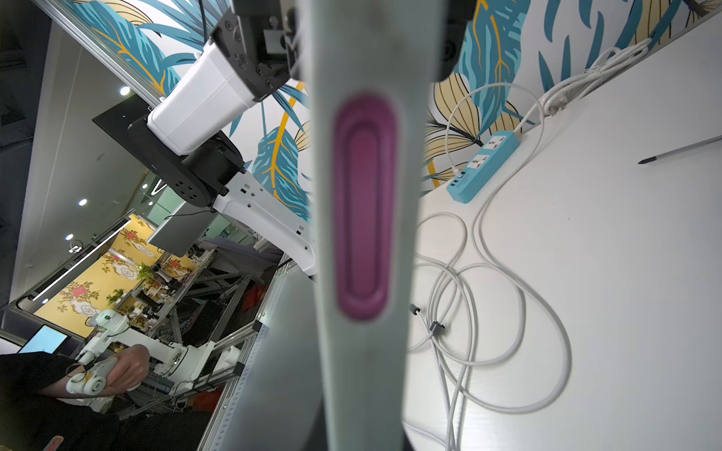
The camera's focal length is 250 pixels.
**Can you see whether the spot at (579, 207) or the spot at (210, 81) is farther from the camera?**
spot at (579, 207)

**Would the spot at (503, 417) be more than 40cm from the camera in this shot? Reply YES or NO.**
NO

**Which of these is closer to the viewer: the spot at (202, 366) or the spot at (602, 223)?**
spot at (602, 223)

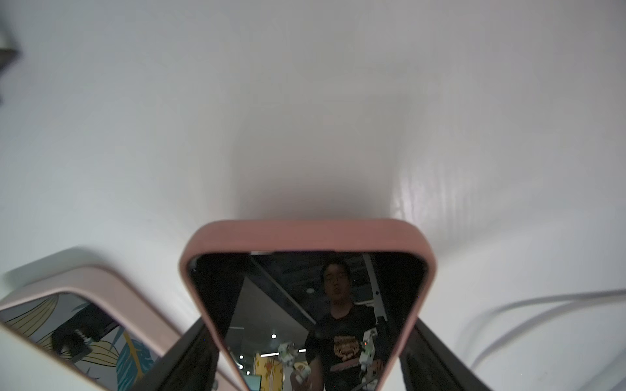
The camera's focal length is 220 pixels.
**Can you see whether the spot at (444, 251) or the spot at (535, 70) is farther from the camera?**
spot at (444, 251)

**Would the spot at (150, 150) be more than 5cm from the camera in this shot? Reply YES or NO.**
YES

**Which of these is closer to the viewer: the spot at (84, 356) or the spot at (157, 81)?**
spot at (157, 81)

